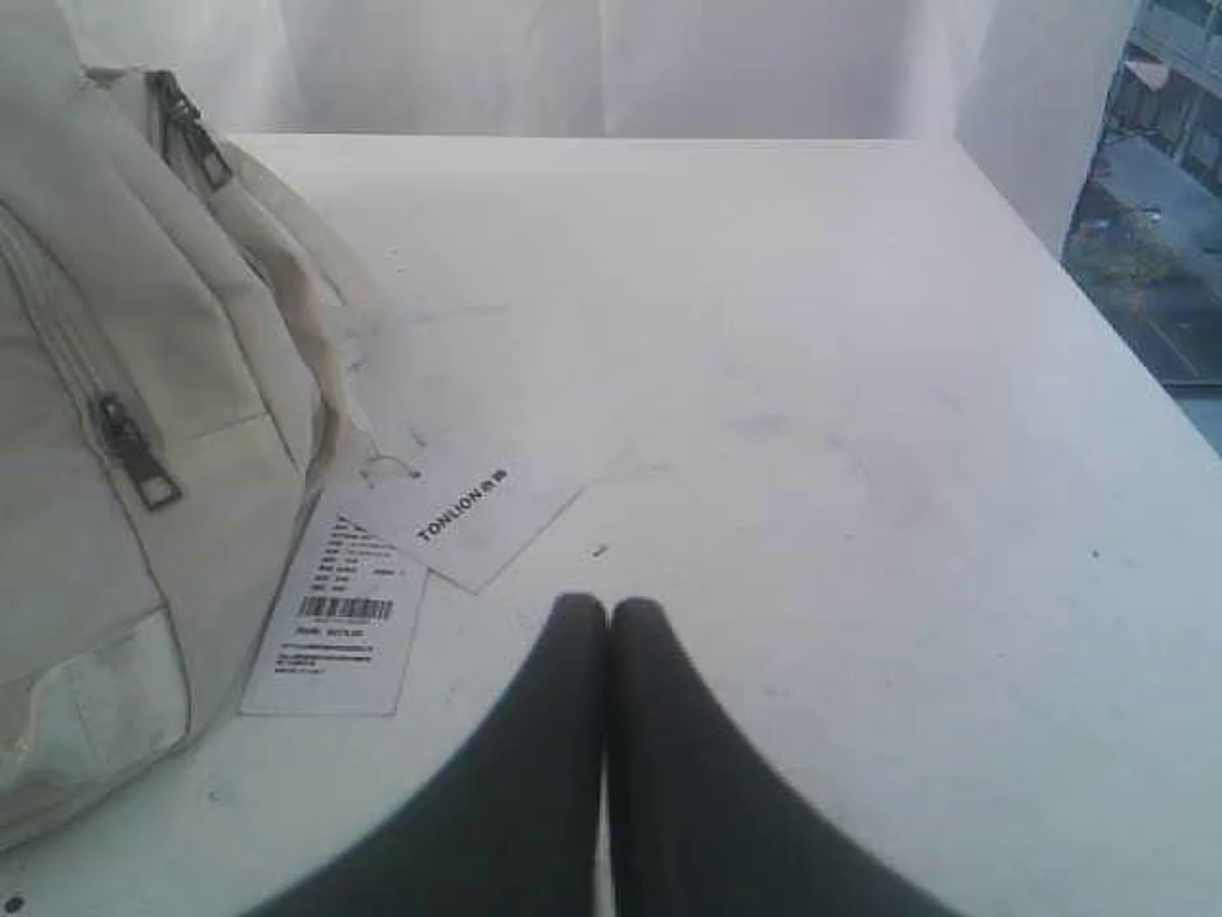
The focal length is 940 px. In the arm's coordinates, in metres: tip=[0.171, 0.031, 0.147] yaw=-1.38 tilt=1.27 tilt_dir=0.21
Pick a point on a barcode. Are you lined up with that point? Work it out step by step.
Barcode: pixel (338, 610)
Spot straight below the gripper: below the image
Offset right in the image ≈ -0.099 m
Offset up in the image ≈ 0.145 m
Image right, in the arm's axes = (cos(yaw), sin(yaw)) = (cos(-1.38), sin(-1.38)) = (0.190, -0.982)
Image up, in the arm's axes = (-sin(yaw), cos(yaw)) = (0.982, 0.190)
Move = offset right × image right + offset up × image up = -0.099 × (0.190, -0.982) + 0.145 × (0.982, 0.190) = (0.124, 0.125) m
Goal = tip + move = (0.171, 0.031) + (0.124, 0.125) = (0.295, 0.156) m
Distance to move = √(0.124² + 0.125²) = 0.176 m
Lined up (within 0.02 m)? 0.176 ≥ 0.02, so no
